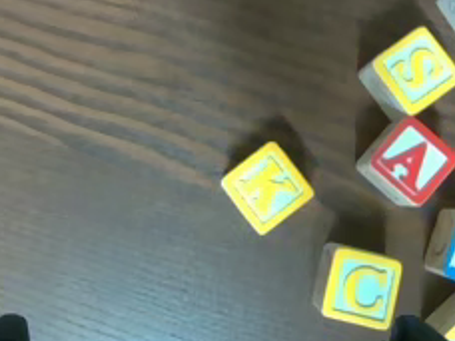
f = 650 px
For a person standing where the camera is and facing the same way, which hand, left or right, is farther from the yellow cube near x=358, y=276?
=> left
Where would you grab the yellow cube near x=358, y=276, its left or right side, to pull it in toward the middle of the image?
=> left
